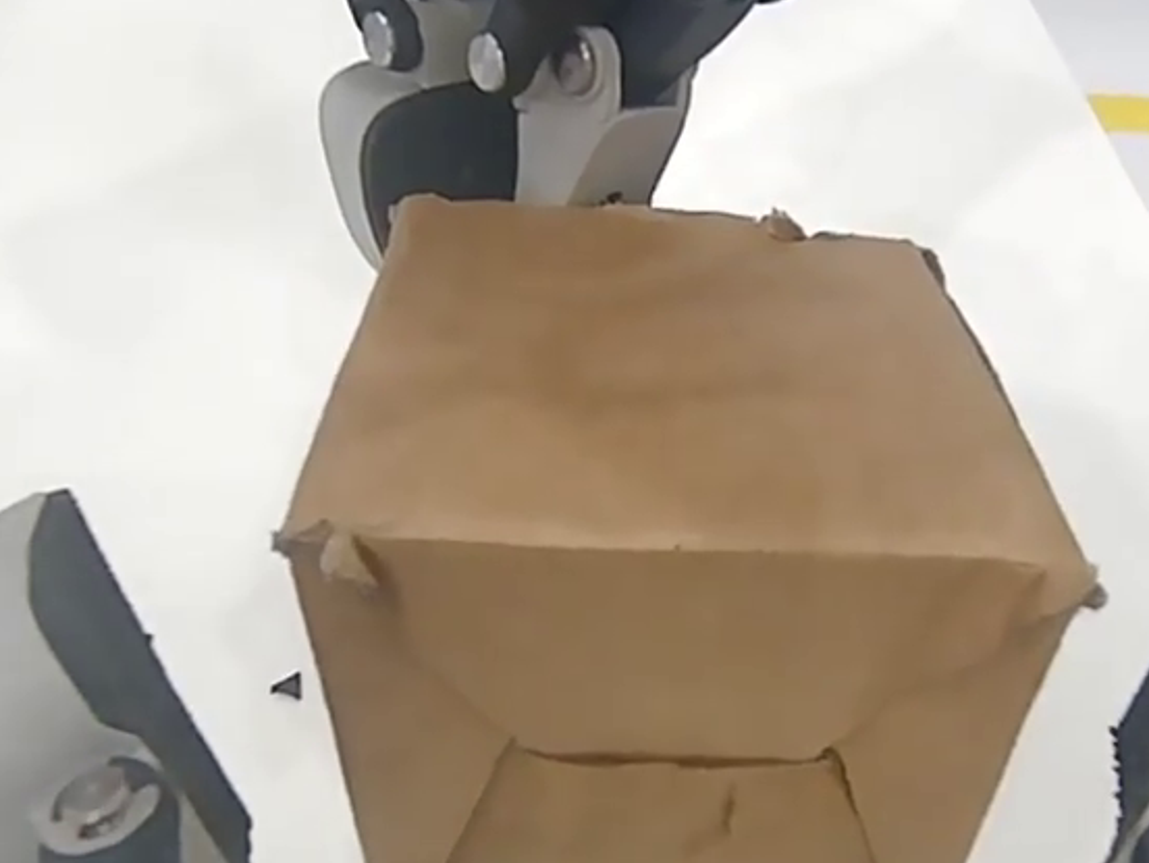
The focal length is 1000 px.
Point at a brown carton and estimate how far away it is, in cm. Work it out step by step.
Position in the image: (695, 574)
Endpoints: (295, 578), (1090, 597)
Apparent size = sqrt((1090 - 295)^2 + (597 - 578)^2) = 795 px
Real size: about 7.8 cm
Distance from the camera = focal length * real size / apparent size = 1000 * 7.8 / 795 = 9.8 cm
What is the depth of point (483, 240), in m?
0.14
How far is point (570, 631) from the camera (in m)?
0.10
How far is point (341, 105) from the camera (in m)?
0.16
